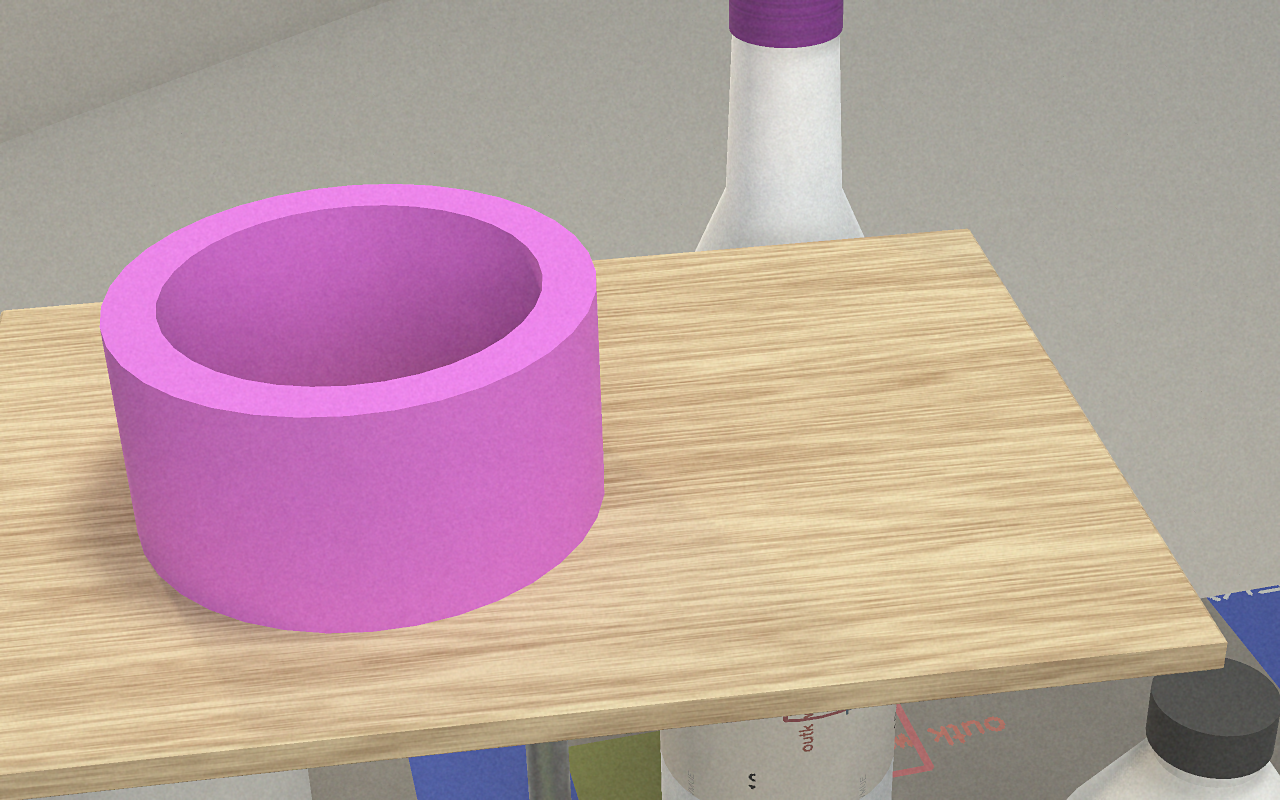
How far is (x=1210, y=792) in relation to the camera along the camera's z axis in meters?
0.48

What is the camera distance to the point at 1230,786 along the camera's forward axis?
482 mm

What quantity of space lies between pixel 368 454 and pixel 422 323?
87 mm

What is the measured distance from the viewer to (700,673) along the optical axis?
0.37 meters

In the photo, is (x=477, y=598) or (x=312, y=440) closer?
(x=312, y=440)

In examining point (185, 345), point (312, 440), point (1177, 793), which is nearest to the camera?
point (312, 440)

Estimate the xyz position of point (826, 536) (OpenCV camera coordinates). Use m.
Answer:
(0.037, 0.027, 0.410)

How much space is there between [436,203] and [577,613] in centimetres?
10.0

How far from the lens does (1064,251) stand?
3.10 m

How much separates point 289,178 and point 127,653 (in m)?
3.08

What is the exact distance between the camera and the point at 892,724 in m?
0.64

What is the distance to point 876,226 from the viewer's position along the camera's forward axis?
3187mm

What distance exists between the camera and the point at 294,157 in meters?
3.47

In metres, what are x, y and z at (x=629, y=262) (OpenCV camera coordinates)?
(-0.003, -0.035, 0.515)

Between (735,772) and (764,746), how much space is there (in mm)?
15

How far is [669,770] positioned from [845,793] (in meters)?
0.06

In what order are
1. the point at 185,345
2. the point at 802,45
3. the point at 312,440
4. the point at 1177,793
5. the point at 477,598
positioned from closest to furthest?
the point at 312,440, the point at 477,598, the point at 185,345, the point at 1177,793, the point at 802,45

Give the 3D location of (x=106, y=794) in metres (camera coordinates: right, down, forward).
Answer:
(-0.155, 0.114, 0.592)

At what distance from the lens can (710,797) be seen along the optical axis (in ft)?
2.09

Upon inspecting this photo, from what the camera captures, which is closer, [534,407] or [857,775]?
[534,407]

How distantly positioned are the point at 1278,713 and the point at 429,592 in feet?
0.70

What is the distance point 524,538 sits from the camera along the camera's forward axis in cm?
39.3
